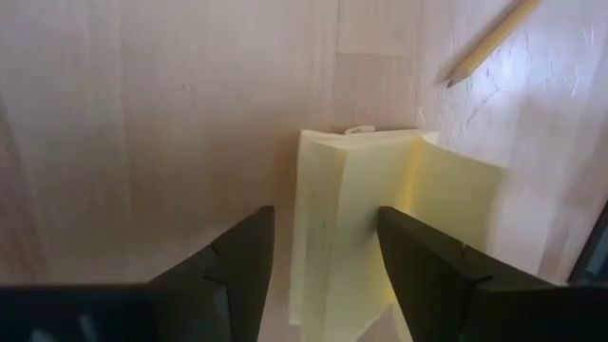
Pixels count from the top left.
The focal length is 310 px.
- As the gripper's camera sees it, which way, up or down, to aim at the yellow pencil at x=495, y=38?
- Up
- I'd like the distance from the camera to the yellow pencil at x=495, y=38.
- 14.8 centimetres
- Does the end effector need a leftward or rightward shift to align with the yellow pencil at x=495, y=38?
- Right
